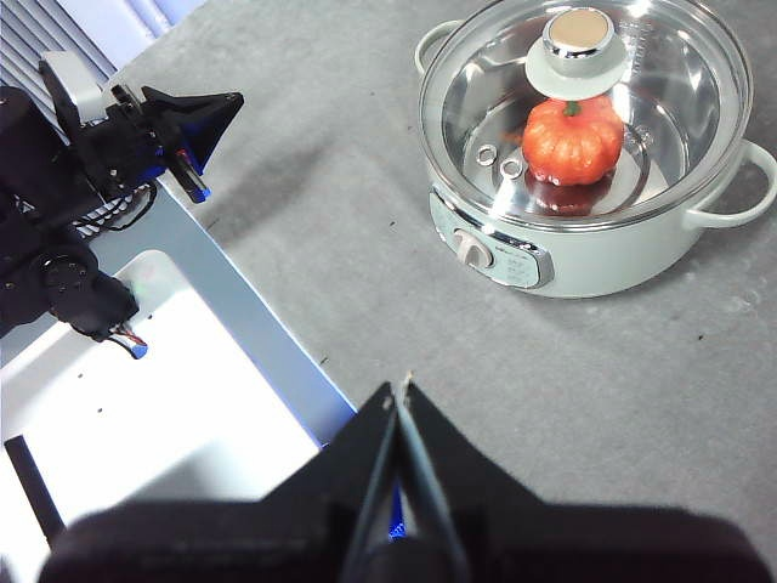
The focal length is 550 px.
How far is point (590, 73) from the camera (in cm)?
37.6
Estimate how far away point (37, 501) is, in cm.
39.0
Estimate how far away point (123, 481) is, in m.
0.520
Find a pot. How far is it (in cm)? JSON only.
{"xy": [571, 260], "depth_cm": 40.7}
